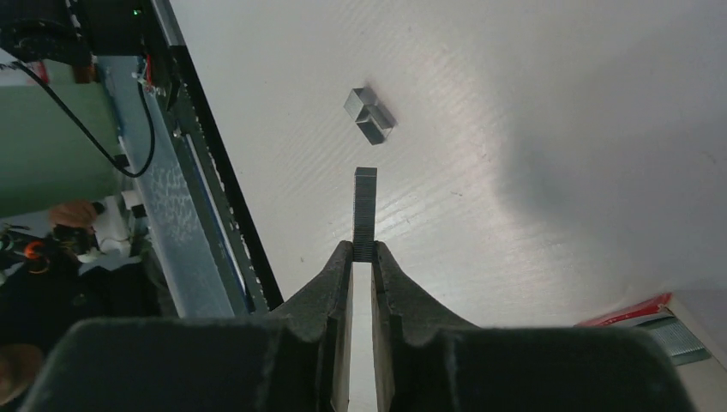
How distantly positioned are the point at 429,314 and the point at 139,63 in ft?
2.017

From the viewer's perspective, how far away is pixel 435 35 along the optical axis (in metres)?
0.159

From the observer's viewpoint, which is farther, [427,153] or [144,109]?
[144,109]

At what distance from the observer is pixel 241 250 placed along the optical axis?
0.412m

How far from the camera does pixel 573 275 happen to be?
0.459ft

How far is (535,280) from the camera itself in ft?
0.500

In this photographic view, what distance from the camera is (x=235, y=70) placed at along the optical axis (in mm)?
314

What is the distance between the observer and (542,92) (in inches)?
5.19

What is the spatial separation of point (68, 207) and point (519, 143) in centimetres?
107.9

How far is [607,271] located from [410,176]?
9.6cm

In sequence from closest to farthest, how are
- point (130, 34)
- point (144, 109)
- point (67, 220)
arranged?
point (130, 34), point (144, 109), point (67, 220)

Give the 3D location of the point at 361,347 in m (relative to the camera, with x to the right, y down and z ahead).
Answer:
(-0.004, 0.103, 0.268)

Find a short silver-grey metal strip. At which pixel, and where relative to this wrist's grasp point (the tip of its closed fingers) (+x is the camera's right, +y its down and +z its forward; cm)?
[365, 206], offset (0.1, -1.7, -1.2)

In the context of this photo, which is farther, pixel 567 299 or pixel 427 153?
pixel 427 153

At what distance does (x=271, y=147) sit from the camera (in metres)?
0.299

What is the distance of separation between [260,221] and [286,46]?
0.551 ft

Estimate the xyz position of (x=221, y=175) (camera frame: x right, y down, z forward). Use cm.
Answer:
(-16.0, -3.4, 40.6)

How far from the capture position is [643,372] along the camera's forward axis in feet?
0.102
